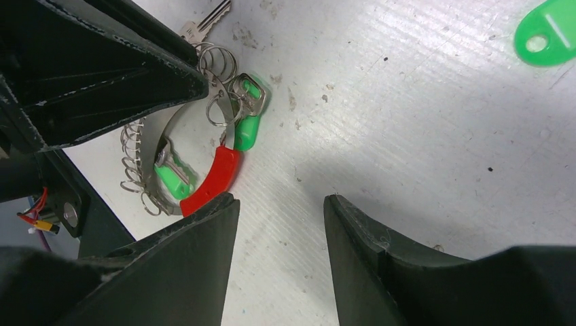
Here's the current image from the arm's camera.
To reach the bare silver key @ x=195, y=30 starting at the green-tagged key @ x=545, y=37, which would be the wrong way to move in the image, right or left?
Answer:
Right.
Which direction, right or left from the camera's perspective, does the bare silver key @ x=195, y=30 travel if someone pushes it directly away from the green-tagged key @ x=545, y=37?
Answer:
Left.
